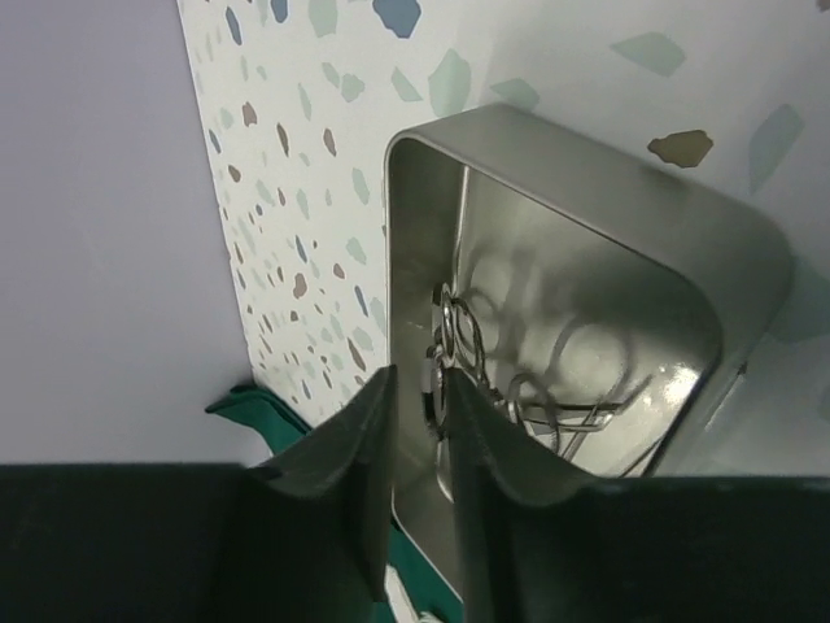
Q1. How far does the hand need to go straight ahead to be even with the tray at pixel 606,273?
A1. 0.8 cm.

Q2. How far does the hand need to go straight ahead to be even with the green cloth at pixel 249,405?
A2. 18.2 cm.

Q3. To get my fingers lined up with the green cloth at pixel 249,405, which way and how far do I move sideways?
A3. About 17.8 cm to the left.

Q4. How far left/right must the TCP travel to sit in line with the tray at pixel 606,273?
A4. Close to 4.6 cm to the right.

